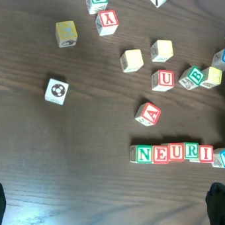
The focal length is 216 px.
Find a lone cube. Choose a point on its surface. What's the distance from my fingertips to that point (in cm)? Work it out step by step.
Where the fingertips would meet: pixel (102, 195), depth ≈ 9.5 cm
Lone cube: pixel (56, 92), depth ≈ 33.6 cm
Ahead = object depth - fingertip depth = 33.6 - 9.5 = 24.1 cm
Right of the fingertips ≈ -7.3 cm
Down from the fingertips ≈ -7.6 cm
Distance = √(ahead² + right² + down²) = √(24.1² + (-7.3)² + (-7.6)²) = 26.3 cm
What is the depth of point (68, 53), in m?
0.379
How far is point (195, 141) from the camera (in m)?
0.419
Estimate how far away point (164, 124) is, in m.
0.407
